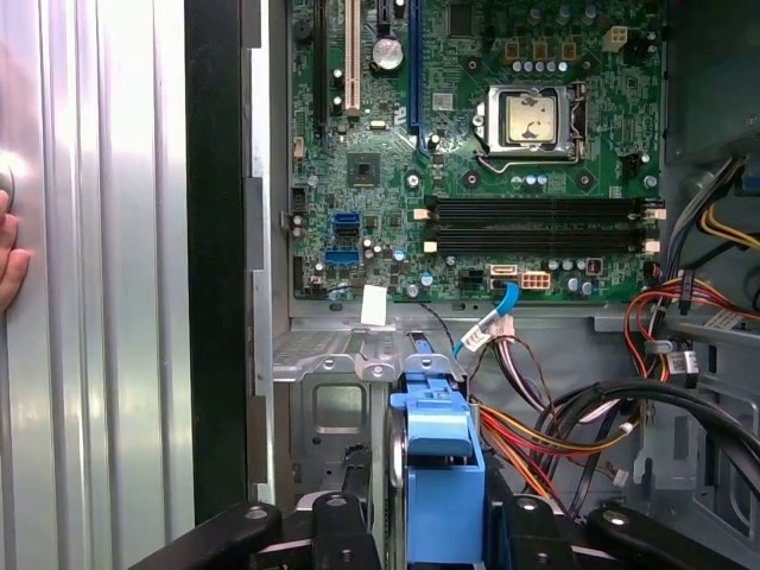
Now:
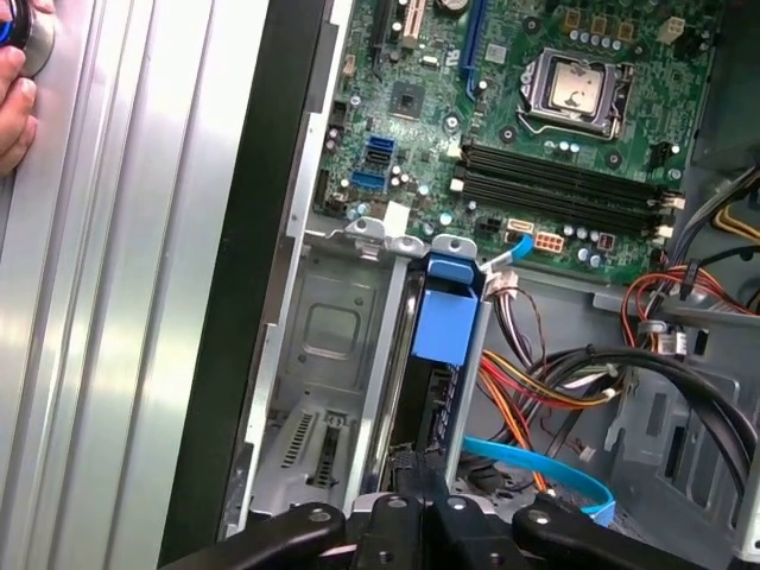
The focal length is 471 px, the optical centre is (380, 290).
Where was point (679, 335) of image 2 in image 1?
[688, 354]
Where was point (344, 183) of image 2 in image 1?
[319, 267]
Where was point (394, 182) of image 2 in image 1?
[368, 254]
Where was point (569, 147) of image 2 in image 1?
[536, 180]
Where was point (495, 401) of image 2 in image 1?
[511, 462]
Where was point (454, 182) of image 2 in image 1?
[426, 244]
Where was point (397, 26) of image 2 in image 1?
[337, 100]
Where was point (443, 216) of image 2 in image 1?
[424, 277]
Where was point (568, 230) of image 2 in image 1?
[552, 265]
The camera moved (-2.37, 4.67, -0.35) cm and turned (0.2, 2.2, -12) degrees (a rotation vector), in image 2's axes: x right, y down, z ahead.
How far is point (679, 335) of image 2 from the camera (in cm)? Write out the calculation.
Same point in image 1: (688, 354)
Lens distortion: small
Without the rotation = (688, 354) rotated by (-0.2, -2.2, 12) degrees = (644, 414)
Shift in y = 414 - 335 = 79 px
Pixels from centre = 414 - 290 = 124 px
Depth = (focal length × move down - pixels from centre × move ahead) / shift = (471 × 4.67 - 124 × (-0.35)) / 79 = (2199.57 - (-43.4)) / 79 = 2242.97 / 79 = 28.4 cm
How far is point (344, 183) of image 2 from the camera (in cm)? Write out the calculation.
Same point in image 1: (319, 267)
Lens distortion: small
Without the rotation = (319, 267) rotated by (-0.2, -2.2, 12) degrees = (307, 254)
Shift in y = 254 - 183 = 71 px
Pixels from centre = 254 - 290 = -36 px
Depth = (focal length × move down - pixels from centre × move ahead) / shift = (471 × 4.67 - (-36) × (-0.35)) / 71 = (2199.57 - 12.6) / 71 = 2186.97 / 71 = 30.8 cm
